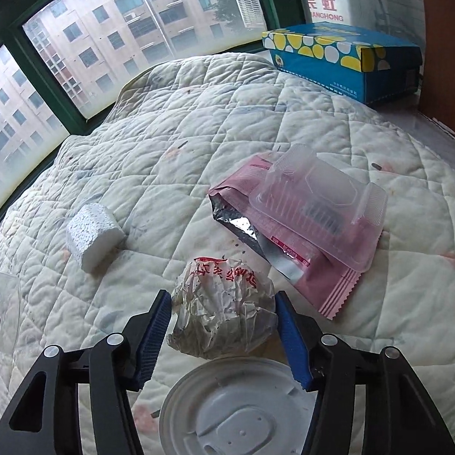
Q1. How broad is the crumpled paper wrapper, in meters?
A1. Looks like 0.051 m.

Q2. How far from the camera would you say the quilted bedspread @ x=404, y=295 is, in meters?
A2. 0.104 m.

